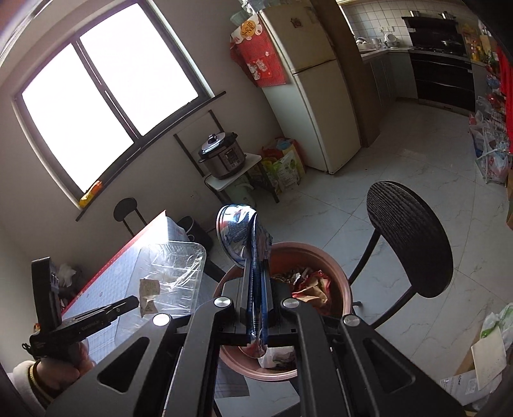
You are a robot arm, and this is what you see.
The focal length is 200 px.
Can the hand, opened 10 centimeters, get around the rice cooker? Yes or no? -> No
distance from camera to the brown round bin in cm? -> Roughly 38.4 centimeters
